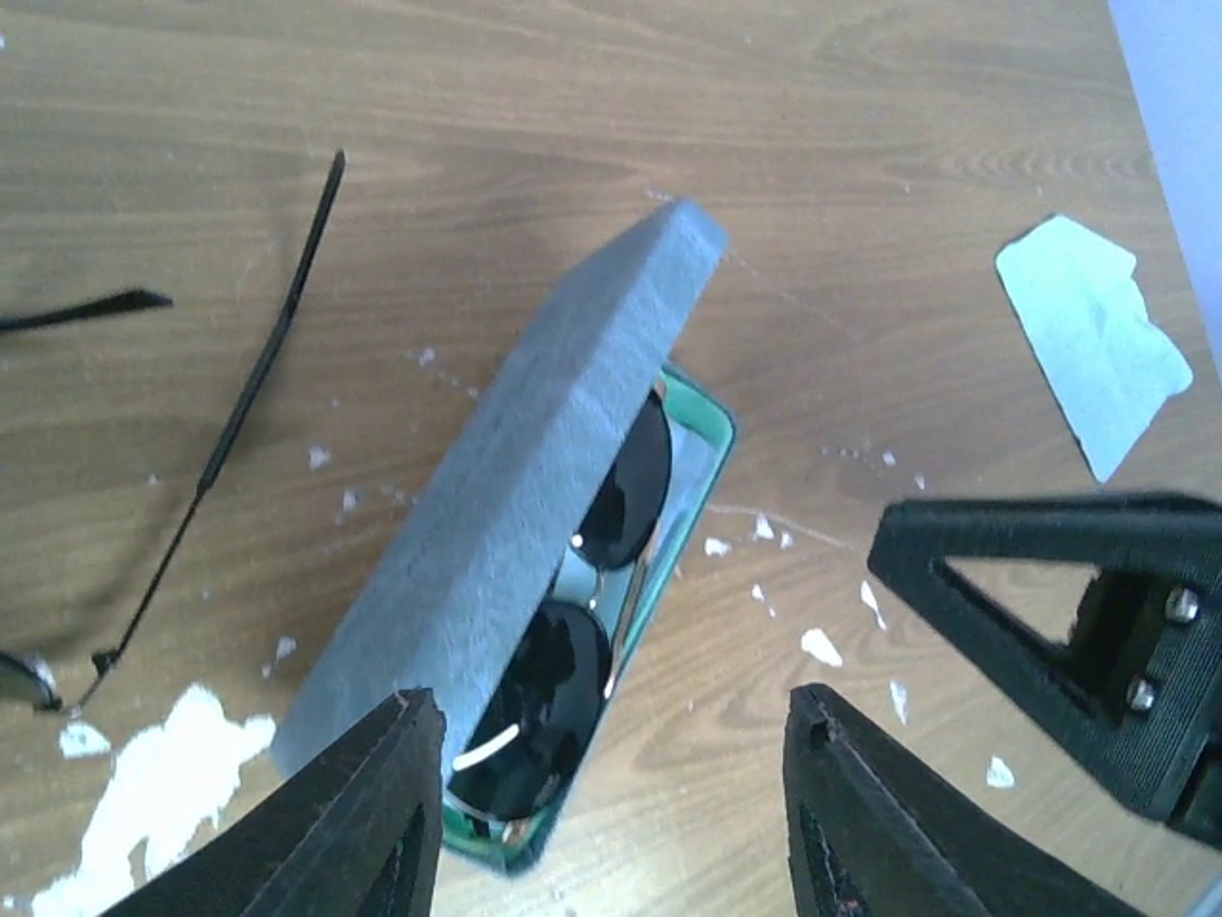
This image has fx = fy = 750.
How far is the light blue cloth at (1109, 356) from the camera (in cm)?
45.2
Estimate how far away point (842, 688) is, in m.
0.293
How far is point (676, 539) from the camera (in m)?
0.252
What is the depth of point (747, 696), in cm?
27.0
